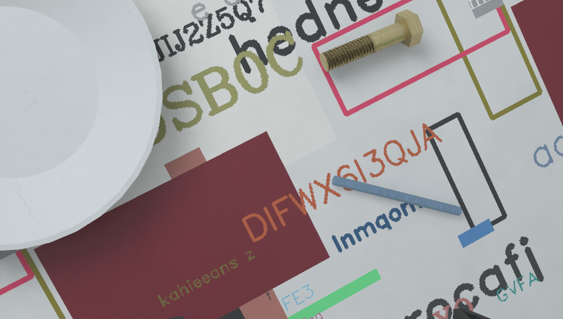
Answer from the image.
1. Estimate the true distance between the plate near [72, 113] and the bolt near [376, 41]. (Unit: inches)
7.0
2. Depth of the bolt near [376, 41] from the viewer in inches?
12.0
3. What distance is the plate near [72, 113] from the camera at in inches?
11.5
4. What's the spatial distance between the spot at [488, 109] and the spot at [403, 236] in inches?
3.8
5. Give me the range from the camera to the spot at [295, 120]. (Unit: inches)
12.4
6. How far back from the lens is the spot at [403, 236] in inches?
12.9
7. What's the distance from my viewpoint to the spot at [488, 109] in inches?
13.2
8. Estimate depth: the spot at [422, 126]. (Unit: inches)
12.9
